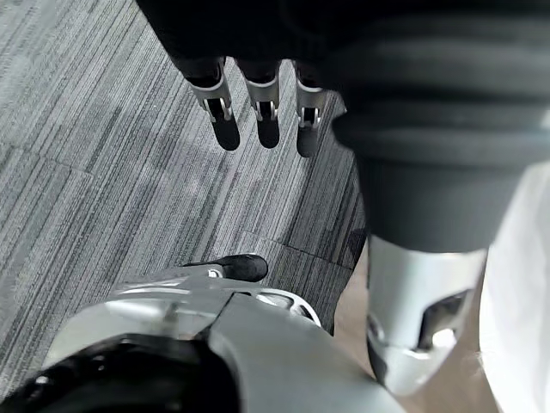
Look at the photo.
* **the grey carpet at pixel <104, 172> distance from lens (mm):** 568
* **depth at the point at <265, 189> (mm):** 635
* **camera depth of the point at <51, 261> (mm):** 534
* **the grey carpet at pixel <104, 172> to the point at <147, 211> dist (mm):** 122
* **direct distance the point at <161, 122>–the point at <231, 297> (mm):** 588
* **estimated 3D distance, the point at <52, 173> to the point at <265, 189> (mm):** 451
* **camera-to-point at <161, 122> distance (mm):** 604
